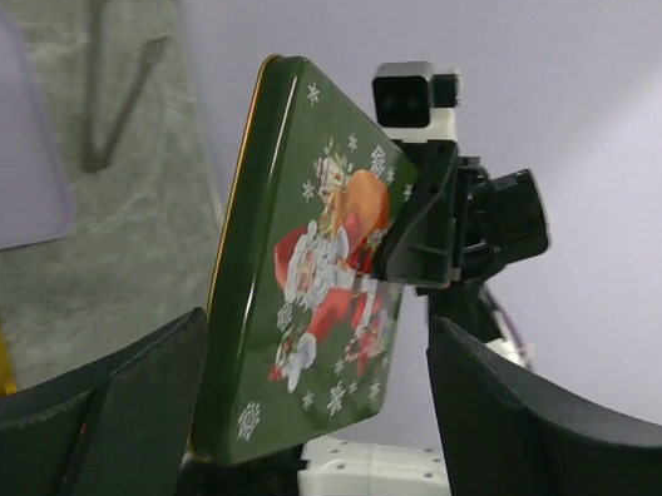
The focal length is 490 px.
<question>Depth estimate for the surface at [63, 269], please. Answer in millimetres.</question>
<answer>482</answer>
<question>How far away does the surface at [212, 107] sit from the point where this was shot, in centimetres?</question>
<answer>88.8</answer>
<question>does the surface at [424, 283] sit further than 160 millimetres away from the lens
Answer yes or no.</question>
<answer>Yes.</answer>
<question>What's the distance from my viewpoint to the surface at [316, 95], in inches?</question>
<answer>8.3</answer>
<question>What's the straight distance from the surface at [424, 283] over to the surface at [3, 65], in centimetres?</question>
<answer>43.7</answer>
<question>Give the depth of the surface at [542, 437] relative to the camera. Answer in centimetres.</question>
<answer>6.6</answer>
